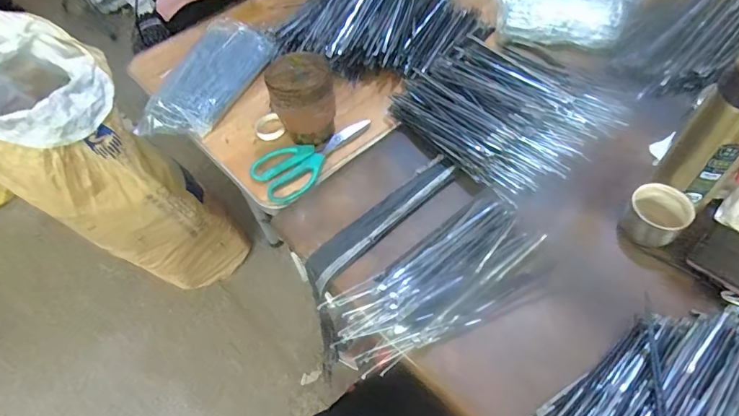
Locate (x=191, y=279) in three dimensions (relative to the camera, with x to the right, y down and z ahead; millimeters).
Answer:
(-476, 193, 1168)

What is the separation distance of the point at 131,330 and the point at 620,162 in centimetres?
119.7

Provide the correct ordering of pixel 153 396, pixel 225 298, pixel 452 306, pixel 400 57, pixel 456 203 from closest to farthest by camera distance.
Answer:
pixel 452 306, pixel 456 203, pixel 400 57, pixel 153 396, pixel 225 298

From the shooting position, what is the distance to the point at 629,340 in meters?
0.409

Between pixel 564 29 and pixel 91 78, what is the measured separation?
80.2cm

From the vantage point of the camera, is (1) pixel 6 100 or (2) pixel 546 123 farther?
(1) pixel 6 100

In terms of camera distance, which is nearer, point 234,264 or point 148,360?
point 148,360

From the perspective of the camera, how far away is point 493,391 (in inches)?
16.44

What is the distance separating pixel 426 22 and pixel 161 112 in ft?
1.450

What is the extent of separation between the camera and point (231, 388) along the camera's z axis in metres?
1.052

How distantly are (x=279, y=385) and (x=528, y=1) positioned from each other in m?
0.964

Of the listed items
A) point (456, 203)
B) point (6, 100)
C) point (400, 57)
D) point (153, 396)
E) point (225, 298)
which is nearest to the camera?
point (456, 203)

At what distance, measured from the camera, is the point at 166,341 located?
1.134m

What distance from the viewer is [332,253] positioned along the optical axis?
0.524 metres

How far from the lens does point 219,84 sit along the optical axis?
701 mm

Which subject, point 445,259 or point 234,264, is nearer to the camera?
point 445,259

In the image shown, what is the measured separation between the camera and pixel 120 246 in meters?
0.987

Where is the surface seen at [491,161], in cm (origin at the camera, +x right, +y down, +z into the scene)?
(15.3, -5.7, 54.2)

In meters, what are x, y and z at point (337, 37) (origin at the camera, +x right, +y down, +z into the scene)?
(-0.049, -0.269, 0.711)

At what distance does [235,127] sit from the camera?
69.4 centimetres

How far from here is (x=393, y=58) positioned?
0.695 metres

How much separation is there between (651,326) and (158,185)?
875 mm

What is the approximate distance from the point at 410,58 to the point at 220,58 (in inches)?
12.15
